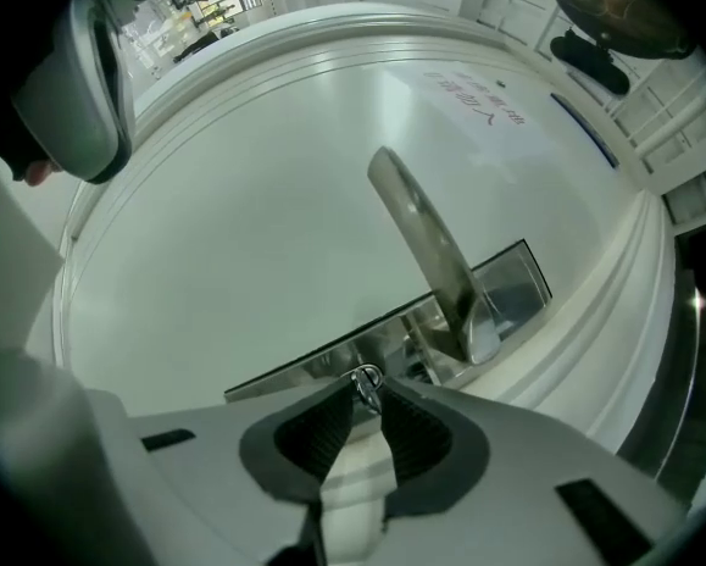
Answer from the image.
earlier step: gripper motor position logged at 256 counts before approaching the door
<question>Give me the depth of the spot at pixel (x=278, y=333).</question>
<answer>142 millimeters, roughly.</answer>
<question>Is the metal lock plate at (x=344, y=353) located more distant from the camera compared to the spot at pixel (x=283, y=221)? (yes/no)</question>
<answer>no</answer>
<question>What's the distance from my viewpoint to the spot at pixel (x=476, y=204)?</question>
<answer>It's about 153 millimeters away.</answer>
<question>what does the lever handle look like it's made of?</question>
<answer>it looks like it's made of shiny metal.</answer>
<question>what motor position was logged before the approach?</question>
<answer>the gripper motor position was logged at 256 counts.</answer>
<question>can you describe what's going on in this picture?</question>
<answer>a gripper is up close to a white door or panel, with its two dark-padded fingers near a small metal piece on a shiny plate. a lever handle sticks out from the plate, and a sheet with reddish writing is on the white surface. the wide lens makes everything look curved, and there's some clutter around the edges.</answer>
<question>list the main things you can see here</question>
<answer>gripper fingers, lever handle, metal plate, white panel, sheet with writing</answer>
